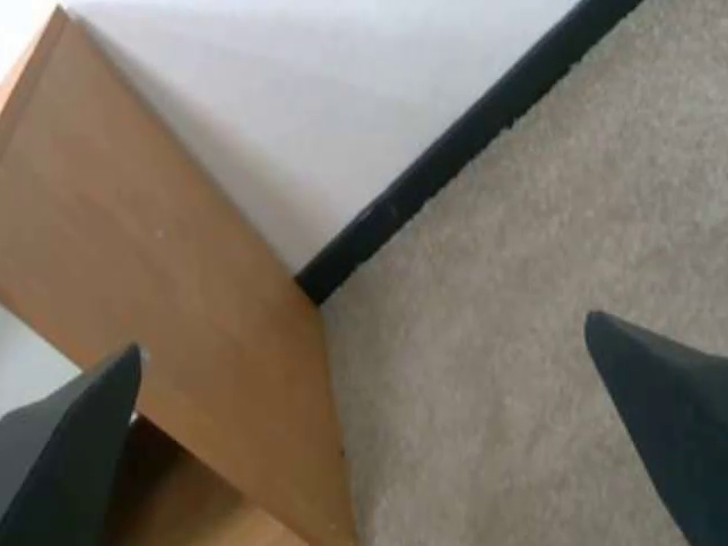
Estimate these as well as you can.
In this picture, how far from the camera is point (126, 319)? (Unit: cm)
About 42.0cm

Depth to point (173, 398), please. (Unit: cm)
About 42.6cm

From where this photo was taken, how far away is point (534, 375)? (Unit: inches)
About 22.2in

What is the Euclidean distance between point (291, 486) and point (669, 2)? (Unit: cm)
About 59.2cm

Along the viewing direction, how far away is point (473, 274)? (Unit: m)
About 0.669m

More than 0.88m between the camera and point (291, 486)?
Nope

